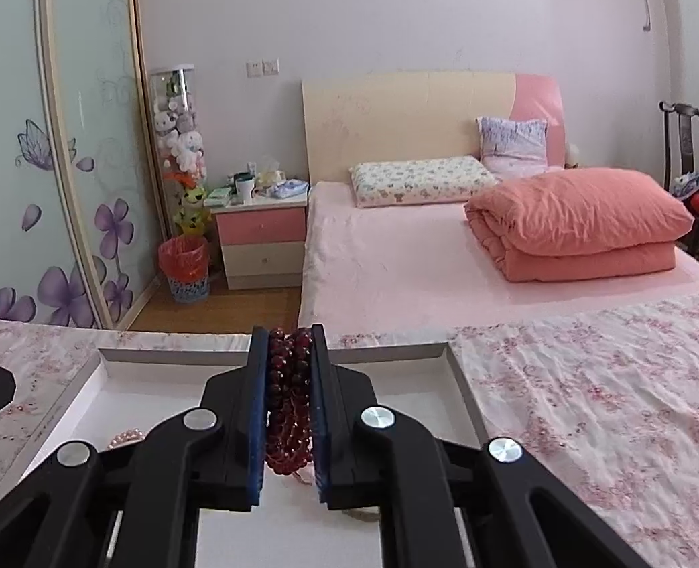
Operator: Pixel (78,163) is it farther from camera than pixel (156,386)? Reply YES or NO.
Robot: YES
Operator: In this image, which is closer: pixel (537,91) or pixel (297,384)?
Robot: pixel (297,384)
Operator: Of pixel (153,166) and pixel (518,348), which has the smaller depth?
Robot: pixel (518,348)
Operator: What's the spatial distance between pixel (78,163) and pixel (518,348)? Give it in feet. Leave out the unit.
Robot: 5.5
